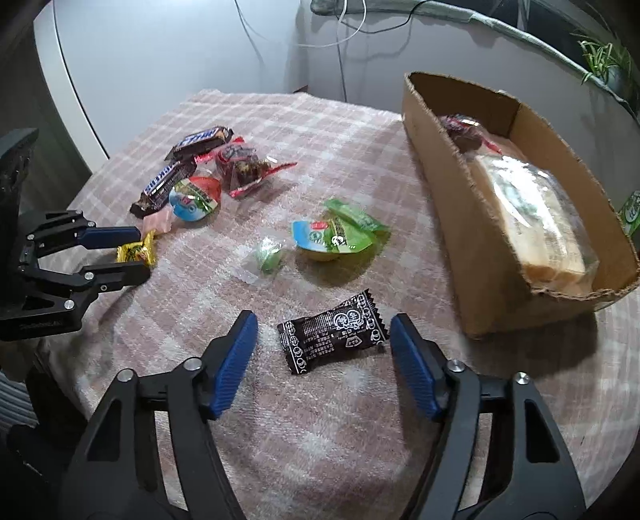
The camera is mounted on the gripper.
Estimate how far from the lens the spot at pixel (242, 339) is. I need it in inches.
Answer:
About 3.8 in
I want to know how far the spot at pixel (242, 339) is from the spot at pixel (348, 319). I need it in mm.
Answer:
About 50 mm
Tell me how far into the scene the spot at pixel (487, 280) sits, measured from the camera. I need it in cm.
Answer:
About 9.2 cm
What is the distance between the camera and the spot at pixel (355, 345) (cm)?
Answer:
About 11.0 cm
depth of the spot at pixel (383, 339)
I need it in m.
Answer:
About 0.110 m
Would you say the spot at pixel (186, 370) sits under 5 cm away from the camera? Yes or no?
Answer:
No
